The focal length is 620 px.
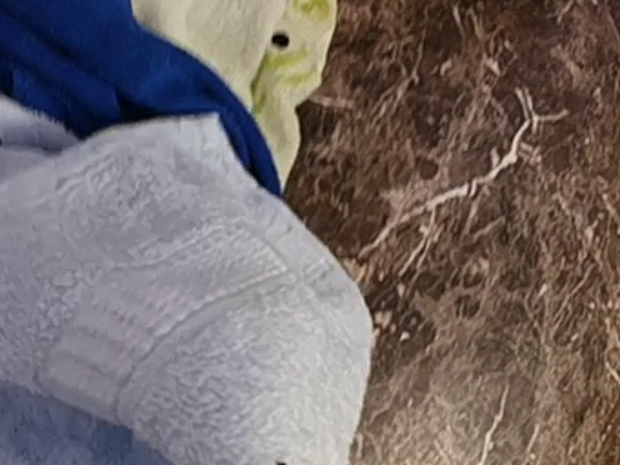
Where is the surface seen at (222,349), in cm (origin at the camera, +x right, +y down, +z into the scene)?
(-1.5, 2.1, 10.7)

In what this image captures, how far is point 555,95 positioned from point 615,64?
4.47 inches

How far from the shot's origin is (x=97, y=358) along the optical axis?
121 mm

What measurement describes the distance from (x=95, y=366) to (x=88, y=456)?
0.038m

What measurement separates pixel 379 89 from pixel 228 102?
0.460 ft

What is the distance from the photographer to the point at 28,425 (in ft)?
0.482

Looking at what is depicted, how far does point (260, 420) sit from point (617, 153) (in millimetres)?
453

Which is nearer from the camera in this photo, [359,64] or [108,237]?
[108,237]

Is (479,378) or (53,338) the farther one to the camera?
(479,378)

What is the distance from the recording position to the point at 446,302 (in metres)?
0.344

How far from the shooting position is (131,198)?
17.5 centimetres

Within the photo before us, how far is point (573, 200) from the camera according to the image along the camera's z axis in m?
0.418

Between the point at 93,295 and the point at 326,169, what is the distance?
0.694 feet

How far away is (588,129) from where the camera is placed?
1.475 ft

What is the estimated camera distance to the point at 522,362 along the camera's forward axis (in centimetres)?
35.7

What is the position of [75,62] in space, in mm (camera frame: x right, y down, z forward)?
(-89, -64, 218)

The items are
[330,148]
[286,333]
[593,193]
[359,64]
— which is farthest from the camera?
[593,193]

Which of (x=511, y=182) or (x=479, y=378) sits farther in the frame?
(x=511, y=182)

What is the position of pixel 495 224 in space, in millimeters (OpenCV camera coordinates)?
(115, -4, 376)

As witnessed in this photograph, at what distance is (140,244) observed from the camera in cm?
15.2

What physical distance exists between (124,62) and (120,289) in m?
0.122

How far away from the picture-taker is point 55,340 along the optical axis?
131mm

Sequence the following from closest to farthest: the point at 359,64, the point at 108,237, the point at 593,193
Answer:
the point at 108,237
the point at 359,64
the point at 593,193
